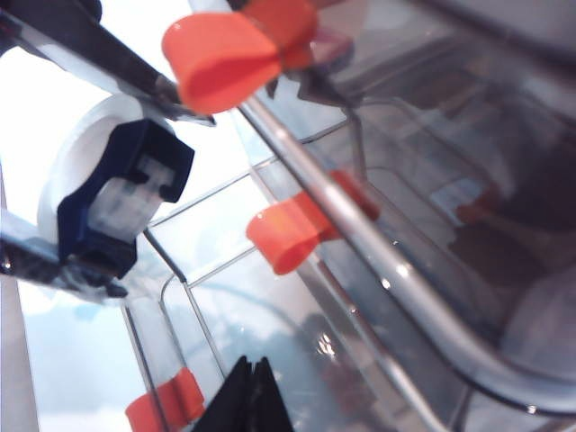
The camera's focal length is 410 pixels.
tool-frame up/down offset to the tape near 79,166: 1.4 inches up
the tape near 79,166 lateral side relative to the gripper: left
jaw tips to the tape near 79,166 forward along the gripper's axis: 1.4 inches
